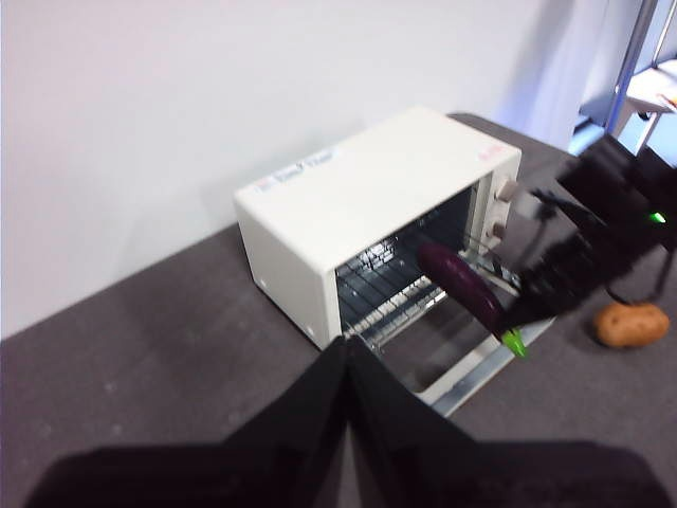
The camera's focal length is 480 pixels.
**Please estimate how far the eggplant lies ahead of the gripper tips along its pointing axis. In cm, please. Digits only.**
38.1

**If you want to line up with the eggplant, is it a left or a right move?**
right

